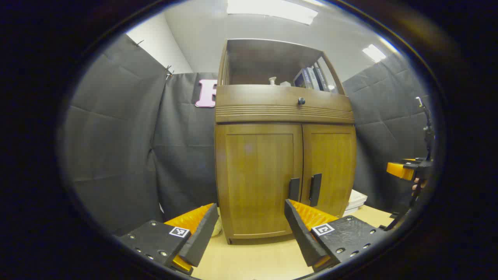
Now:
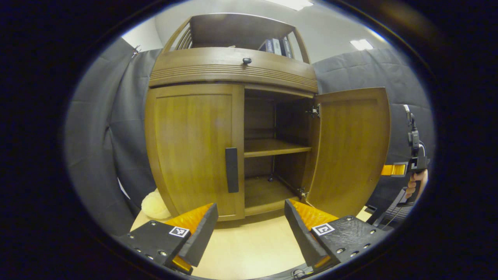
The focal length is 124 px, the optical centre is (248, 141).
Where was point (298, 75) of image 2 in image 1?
[339, 109]
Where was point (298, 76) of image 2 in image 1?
[339, 110]
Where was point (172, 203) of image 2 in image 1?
[231, 225]
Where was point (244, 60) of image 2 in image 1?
[299, 100]
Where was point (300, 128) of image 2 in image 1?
hidden
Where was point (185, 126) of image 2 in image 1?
[256, 161]
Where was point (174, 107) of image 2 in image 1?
[245, 144]
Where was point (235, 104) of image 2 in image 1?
[296, 141]
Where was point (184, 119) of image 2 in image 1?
[255, 155]
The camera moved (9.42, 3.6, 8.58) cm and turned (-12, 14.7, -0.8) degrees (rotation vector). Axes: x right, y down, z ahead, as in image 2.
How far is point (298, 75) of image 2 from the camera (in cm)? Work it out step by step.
Match in image 1: (339, 109)
Lens distortion: too large to triangulate
Depth ≈ 37.3 cm
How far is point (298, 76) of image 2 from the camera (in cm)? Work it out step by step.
Match in image 1: (339, 110)
Lens distortion: too large to triangulate
Depth ≈ 37.3 cm
